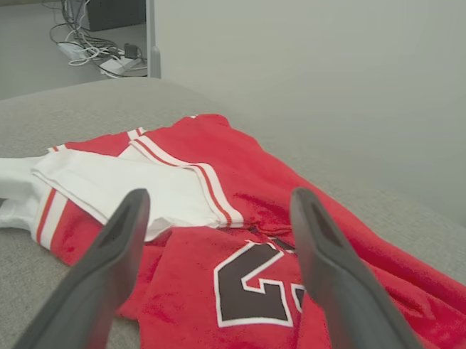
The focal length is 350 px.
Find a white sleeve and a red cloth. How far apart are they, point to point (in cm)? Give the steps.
White sleeve: at (93, 178), depth ≈ 25.6 cm
Red cloth: at (233, 339), depth ≈ 18.1 cm
Difference in the image plane ≈ 12.8 cm
Depth difference = 25.6 - 18.1 = 7.5 cm
Straight-line distance = sqrt(difference in the image plane^2 + depth difference^2) = sqrt(12.8^2 + 7.5^2) = 14.8 cm
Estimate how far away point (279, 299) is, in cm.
19.9
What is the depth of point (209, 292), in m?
0.200
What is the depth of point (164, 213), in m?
0.239
